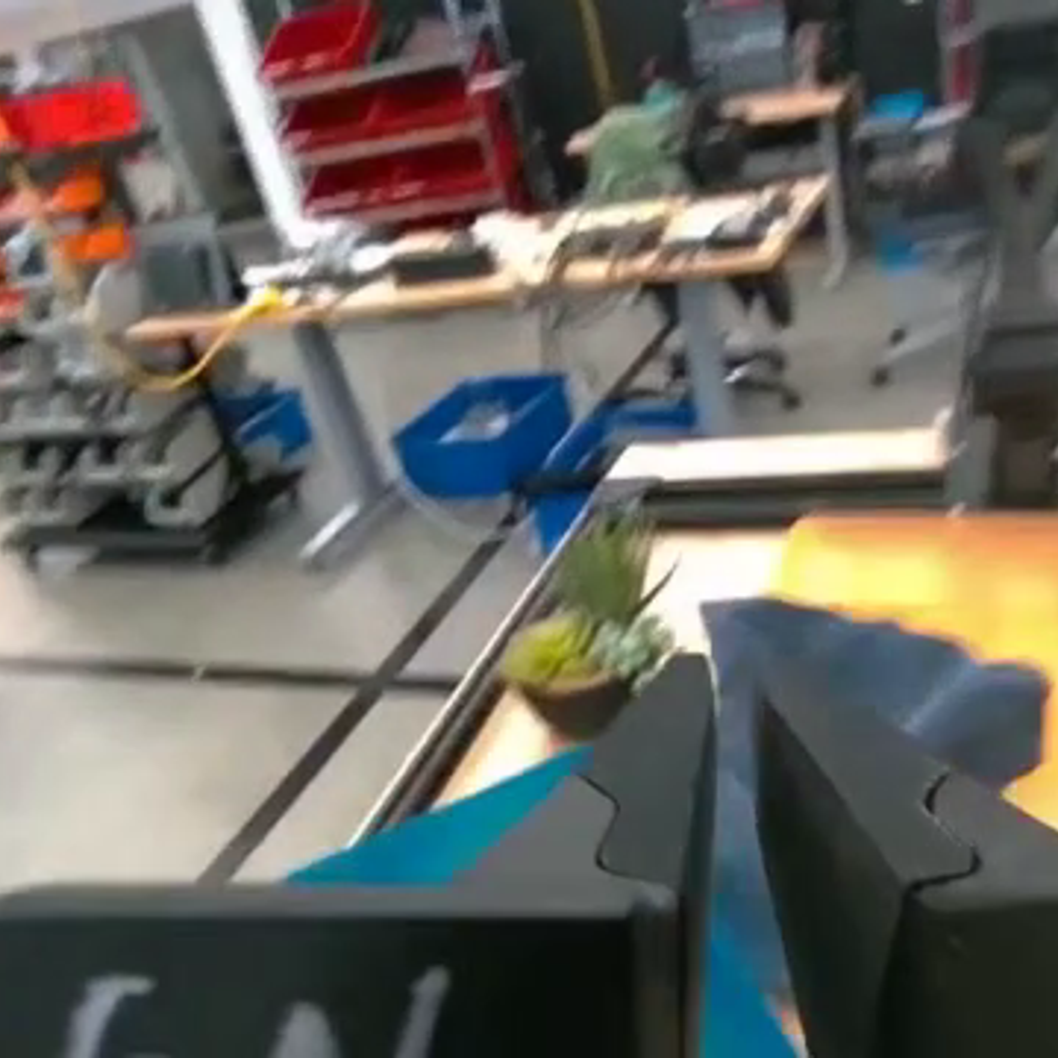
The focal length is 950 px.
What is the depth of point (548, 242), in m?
2.41
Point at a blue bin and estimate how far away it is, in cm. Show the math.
Location: (454, 465)
Opposite edges: (398, 452), (569, 423)
Apparent size = √((569 - 398)² + (452 - 423)²) = 173 px
Real size ≈ 58.3 cm
Depth = focal length · real size / apparent size = 950 · 58.3 / 173 = 320.1 cm
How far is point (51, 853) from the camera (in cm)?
201.2
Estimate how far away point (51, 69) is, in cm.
265.7
